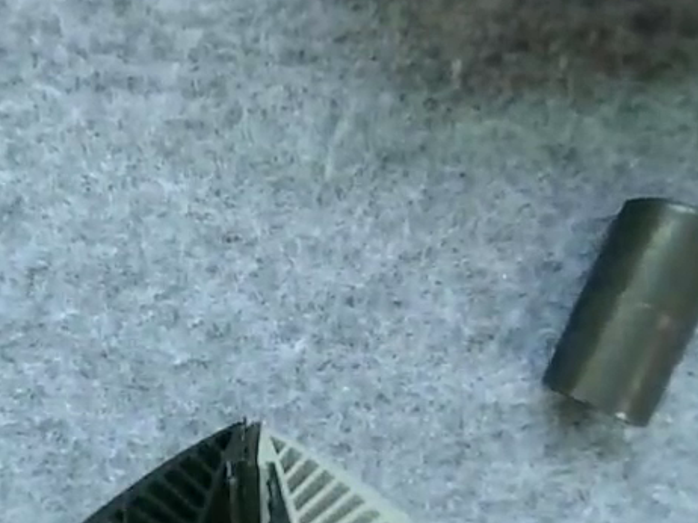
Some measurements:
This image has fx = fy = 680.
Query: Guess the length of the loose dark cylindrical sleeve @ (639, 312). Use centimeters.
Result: 3.2
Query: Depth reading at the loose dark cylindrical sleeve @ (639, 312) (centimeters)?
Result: 10.2
